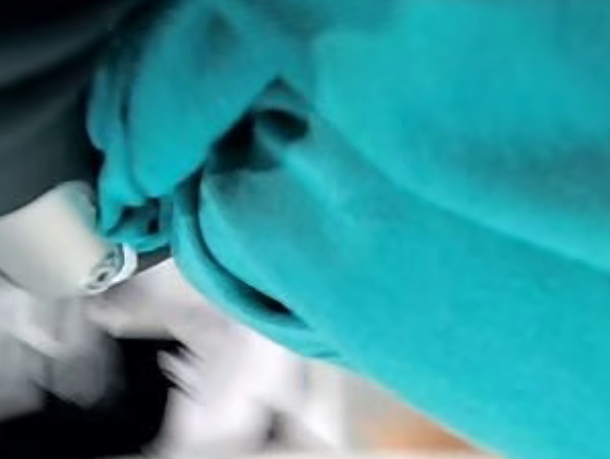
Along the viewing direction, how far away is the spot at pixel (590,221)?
6.9 cm
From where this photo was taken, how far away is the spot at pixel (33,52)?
7.8 cm
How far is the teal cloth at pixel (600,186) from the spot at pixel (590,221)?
0.4 cm
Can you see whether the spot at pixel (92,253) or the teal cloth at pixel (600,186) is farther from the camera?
the spot at pixel (92,253)
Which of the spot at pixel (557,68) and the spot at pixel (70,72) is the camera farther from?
the spot at pixel (70,72)
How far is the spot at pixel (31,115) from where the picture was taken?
9.1 cm
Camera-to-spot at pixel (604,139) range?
6.9 cm
